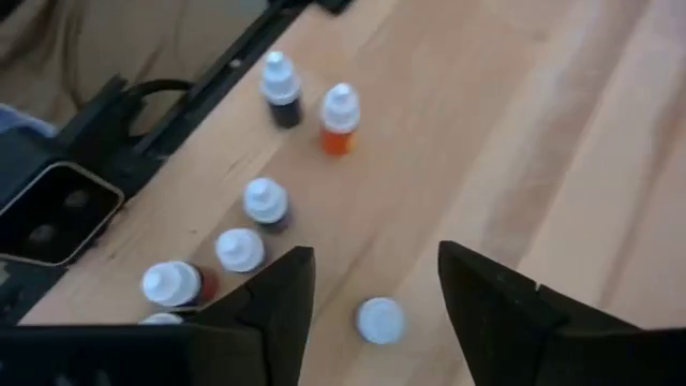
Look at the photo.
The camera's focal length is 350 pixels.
Should someone push the small white-capped bottle @ column 280, row 87 leftward, as the camera sees it, to bring it within the gripper's reach?
Answer:
no
If someone viewed this photo upside down, would the small white cap @ column 379, row 311 look higher than the small white-capped bottle @ column 280, row 87 to them?
Answer:
yes
